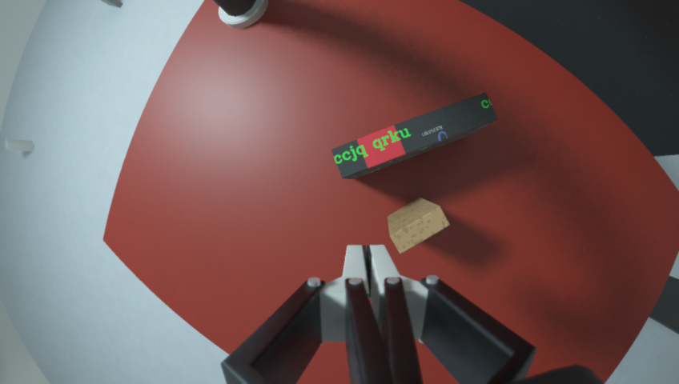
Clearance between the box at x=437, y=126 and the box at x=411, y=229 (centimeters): 6
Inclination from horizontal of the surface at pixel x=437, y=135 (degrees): 0
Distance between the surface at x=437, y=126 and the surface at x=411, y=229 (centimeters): 11
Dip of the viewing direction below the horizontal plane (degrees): 81
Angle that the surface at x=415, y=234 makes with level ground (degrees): 0
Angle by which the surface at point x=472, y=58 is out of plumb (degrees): 90
